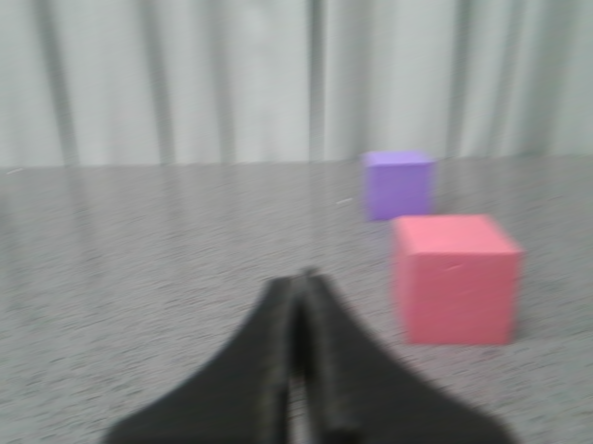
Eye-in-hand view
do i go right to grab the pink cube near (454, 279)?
yes
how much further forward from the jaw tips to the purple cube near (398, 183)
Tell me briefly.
Around 33.2 cm forward.
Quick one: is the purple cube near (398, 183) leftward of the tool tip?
no
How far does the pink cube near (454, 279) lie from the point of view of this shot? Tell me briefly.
Maybe 26.0 cm.
